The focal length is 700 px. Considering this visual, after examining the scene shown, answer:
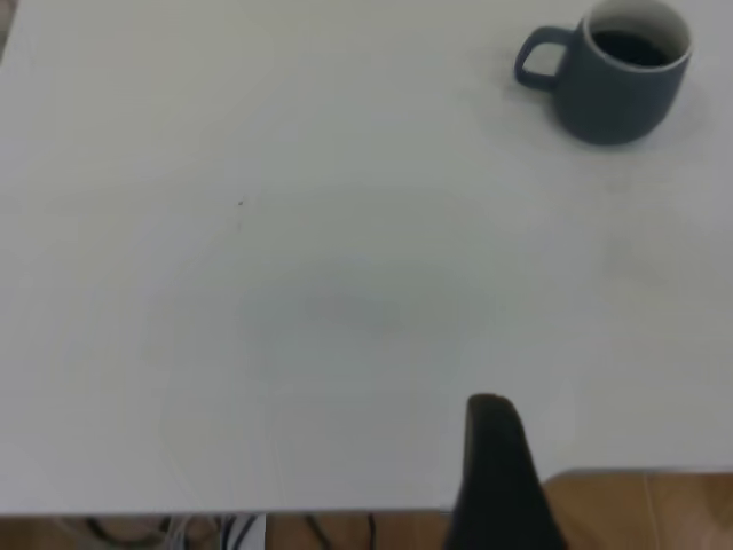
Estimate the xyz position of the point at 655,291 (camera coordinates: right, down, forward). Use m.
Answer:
(0.207, 0.006, 0.519)

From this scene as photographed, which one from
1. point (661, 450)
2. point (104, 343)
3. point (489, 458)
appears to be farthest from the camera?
point (104, 343)

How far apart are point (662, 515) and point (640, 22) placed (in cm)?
96.7

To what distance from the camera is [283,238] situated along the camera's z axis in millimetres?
540

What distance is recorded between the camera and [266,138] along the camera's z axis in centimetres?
57.9

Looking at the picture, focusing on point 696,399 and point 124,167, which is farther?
point 124,167

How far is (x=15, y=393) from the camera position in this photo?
0.492 m

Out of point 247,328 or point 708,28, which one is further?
point 708,28

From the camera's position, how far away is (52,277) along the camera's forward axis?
20.79 inches

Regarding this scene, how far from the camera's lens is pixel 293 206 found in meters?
0.552

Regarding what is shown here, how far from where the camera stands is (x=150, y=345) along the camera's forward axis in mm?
505

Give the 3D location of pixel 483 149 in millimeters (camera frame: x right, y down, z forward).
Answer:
(89, -109, 574)

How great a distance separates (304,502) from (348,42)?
0.392 m

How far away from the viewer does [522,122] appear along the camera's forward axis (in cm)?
58.5

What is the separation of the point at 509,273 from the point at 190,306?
0.238 meters

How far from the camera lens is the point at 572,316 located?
0.511m

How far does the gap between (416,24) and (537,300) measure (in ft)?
0.924

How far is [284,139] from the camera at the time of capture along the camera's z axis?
57.9cm

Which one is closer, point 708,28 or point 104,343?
point 104,343

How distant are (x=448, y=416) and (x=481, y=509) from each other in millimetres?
25

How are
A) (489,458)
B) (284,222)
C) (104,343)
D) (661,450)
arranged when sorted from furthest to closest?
1. (284,222)
2. (104,343)
3. (661,450)
4. (489,458)

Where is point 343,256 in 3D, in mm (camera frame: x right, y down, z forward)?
(-24, -21, 533)
